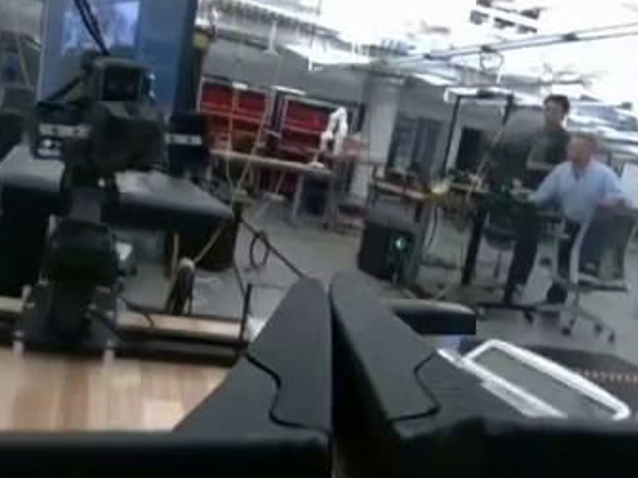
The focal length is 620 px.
Are the camera and pixel (429,105) less than 2.4m apart? Return a boolean. -> false
From where this photo was taken, how far away is pixel (438,0)? Answer in a sentence. -> The camera depth at pixel (438,0) is 5.42m.
Checking: how far is pixel (581,122) from my camera right now? Answer in a sentence. -> From the lens, pixel (581,122) is about 5.76m away.
Based on this photo, what's the distance between pixel (581,122) and pixel (536,128)? Answer in a sentence. -> Between pixel (581,122) and pixel (536,128), the distance is 0.85m.
is the camera less than 4m away from pixel (536,128)
Return a boolean. -> false
What is the direct line distance between pixel (429,105) and pixel (438,0)? Answer in a sentence. -> Measured in 3D, the distance from pixel (429,105) to pixel (438,0) is 0.90m.
Is pixel (23,8) nearer to the point the photo was taken from than pixel (433,14)? Return a boolean. -> true
Estimate the distance from the camera to pixel (326,126). Answer in a sentence. -> Seen from the camera, pixel (326,126) lies at a depth of 5.41m.
